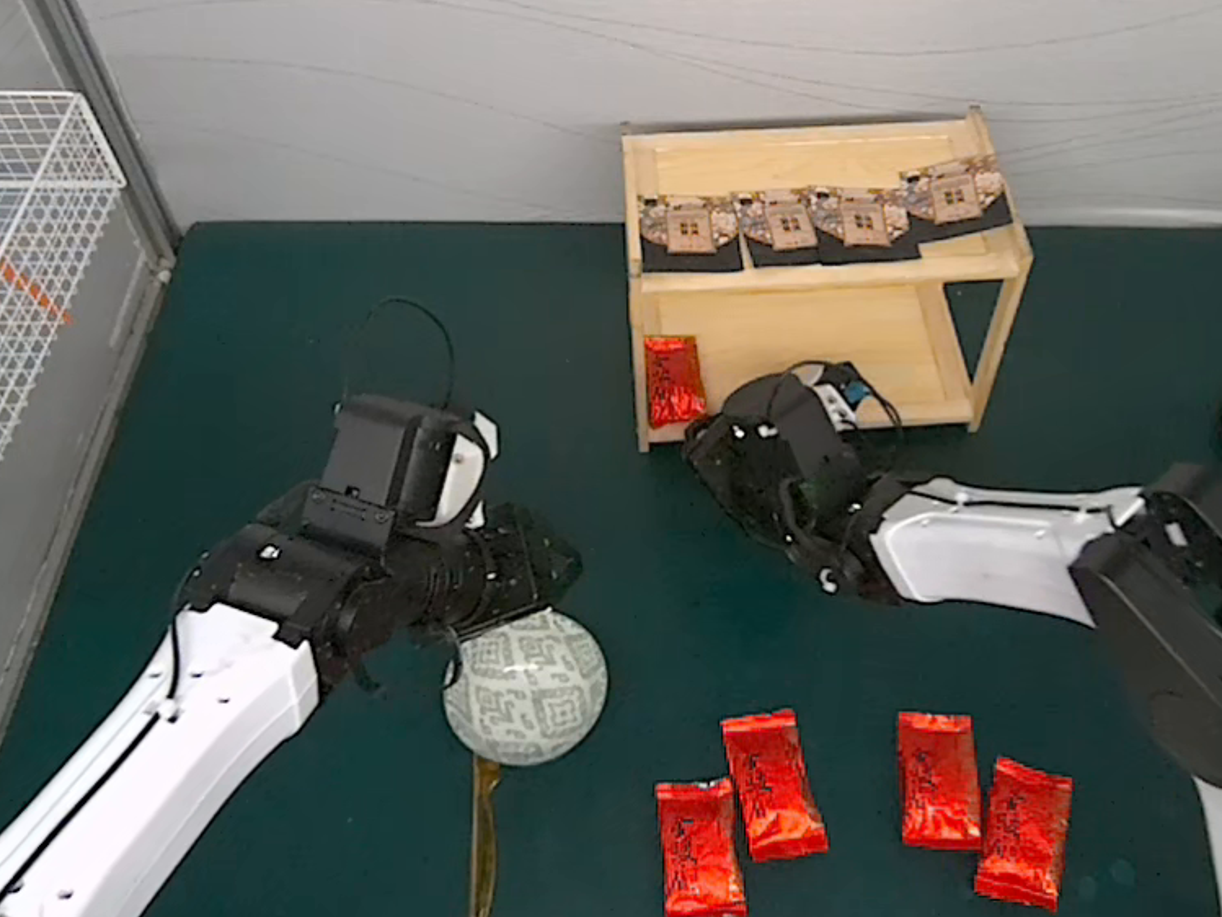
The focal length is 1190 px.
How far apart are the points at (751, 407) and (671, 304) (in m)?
0.371
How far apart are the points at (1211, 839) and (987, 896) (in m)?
0.232
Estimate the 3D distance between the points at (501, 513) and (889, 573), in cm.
23.8
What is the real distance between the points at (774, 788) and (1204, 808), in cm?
32.7
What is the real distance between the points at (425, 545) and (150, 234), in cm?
72.9
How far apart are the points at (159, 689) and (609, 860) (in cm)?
42.5
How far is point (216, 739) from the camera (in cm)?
49.7
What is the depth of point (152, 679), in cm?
51.3
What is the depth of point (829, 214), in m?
0.951
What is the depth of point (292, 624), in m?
0.542
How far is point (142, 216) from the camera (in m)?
1.211
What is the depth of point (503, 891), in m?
0.824
